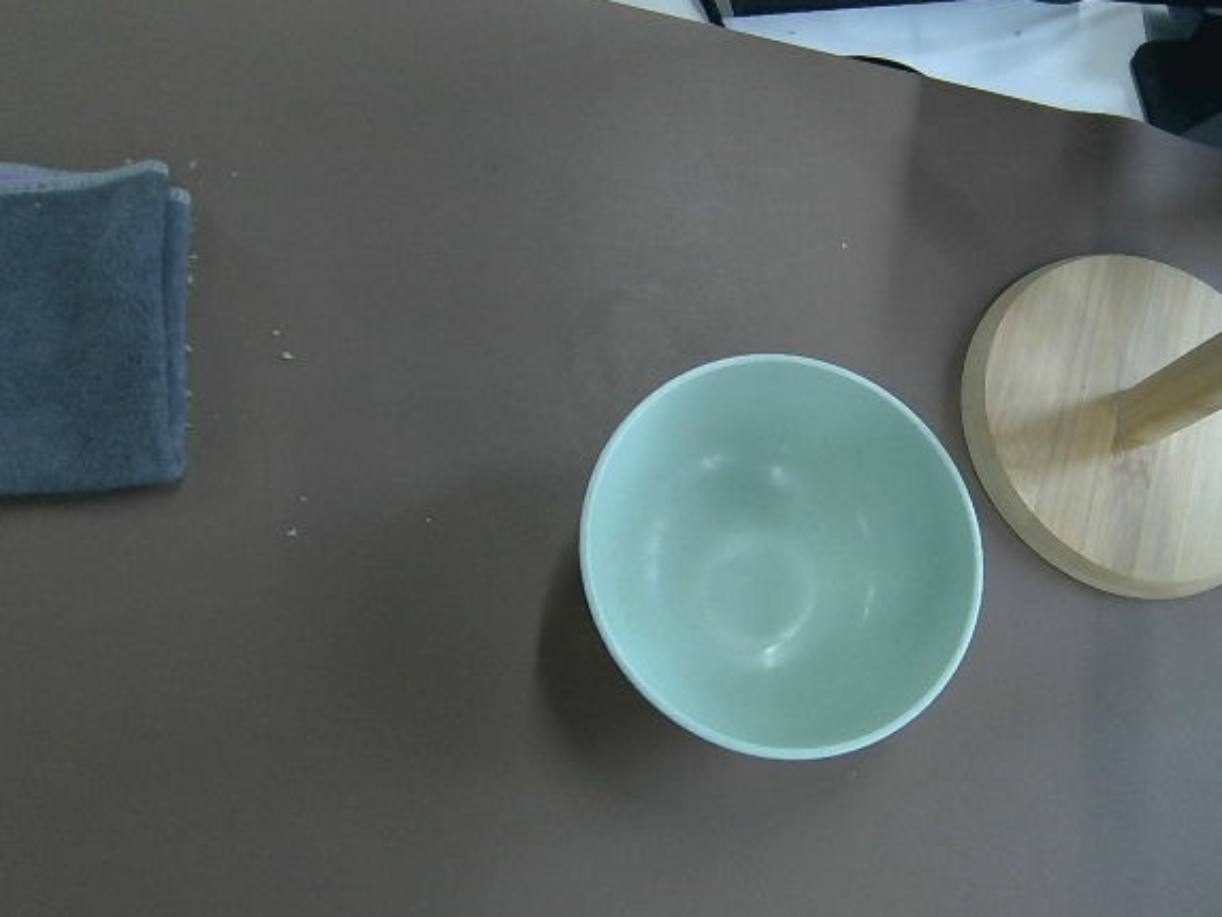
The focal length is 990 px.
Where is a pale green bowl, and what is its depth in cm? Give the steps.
Position in the image: (779, 542)
Opposite edges: (581, 557), (982, 557)
Size in pixels = 982 − 581 = 401 px
Real size ≈ 13.4 cm
Distance = focal length × real size / size in pixels = 990 × 13.4 / 401 = 33.1 cm
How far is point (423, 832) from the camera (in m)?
0.332
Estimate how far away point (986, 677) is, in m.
0.380
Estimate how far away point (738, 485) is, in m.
0.364
